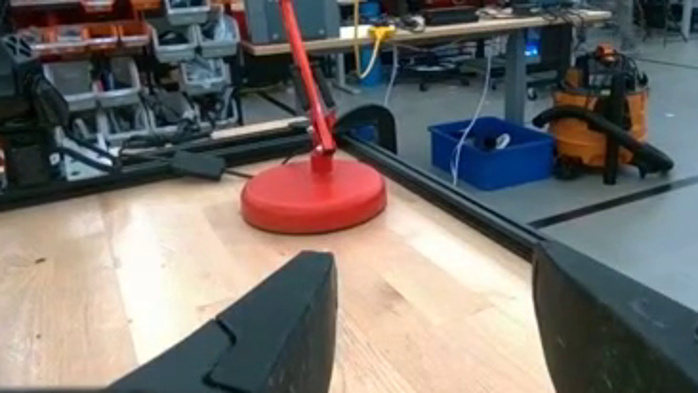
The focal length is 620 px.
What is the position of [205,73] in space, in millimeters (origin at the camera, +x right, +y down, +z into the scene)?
(-508, -439, 2181)

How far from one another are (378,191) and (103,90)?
177.3 cm

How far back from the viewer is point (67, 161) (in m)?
0.716

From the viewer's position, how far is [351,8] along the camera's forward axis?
107.69 inches

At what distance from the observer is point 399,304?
1.442 ft

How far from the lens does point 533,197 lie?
258.5 cm

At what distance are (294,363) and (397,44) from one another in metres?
2.353

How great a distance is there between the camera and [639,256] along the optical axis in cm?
204.3

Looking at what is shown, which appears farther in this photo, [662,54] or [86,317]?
[662,54]

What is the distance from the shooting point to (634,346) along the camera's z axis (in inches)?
2.78

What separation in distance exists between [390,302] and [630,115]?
2.516 m

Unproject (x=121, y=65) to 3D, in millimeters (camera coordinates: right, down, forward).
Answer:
(-786, -454, 2132)

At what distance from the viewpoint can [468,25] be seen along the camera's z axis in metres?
2.539

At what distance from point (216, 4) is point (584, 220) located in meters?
1.588

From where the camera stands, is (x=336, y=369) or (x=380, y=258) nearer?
(x=336, y=369)

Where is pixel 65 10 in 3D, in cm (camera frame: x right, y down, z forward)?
(-95.2, -62.9, 206.9)

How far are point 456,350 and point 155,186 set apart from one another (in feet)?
1.449

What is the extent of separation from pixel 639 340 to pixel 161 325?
41.1cm

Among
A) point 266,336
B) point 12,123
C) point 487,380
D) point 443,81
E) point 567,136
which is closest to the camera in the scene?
point 266,336

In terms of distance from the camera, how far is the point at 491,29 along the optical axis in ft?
8.334

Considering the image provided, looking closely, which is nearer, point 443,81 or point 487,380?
point 487,380

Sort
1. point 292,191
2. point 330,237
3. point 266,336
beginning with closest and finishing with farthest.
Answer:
point 266,336, point 330,237, point 292,191

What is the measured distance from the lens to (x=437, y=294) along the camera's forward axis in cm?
44.6
